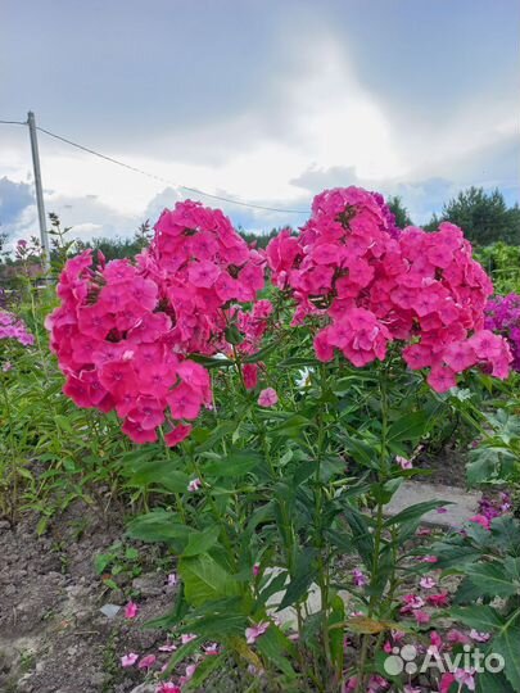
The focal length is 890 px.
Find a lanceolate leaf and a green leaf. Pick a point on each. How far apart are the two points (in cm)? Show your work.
Lanceolate leaf: at (206, 580), depth ≈ 105.6 cm
Green leaf: at (337, 632), depth ≈ 115.7 cm
Offset across the image ≈ 18.8 cm
Depth offset = 115.7 - 105.6 = 10.1 cm
Distance = sqrt(offset across the image^2 + depth offset^2) = sqrt(18.8^2 + 10.1^2) = 21.3 cm
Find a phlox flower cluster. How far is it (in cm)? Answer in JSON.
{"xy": [388, 288], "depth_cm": 101.7}
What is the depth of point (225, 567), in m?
1.084
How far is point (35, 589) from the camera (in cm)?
158.3
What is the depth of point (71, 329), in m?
0.933
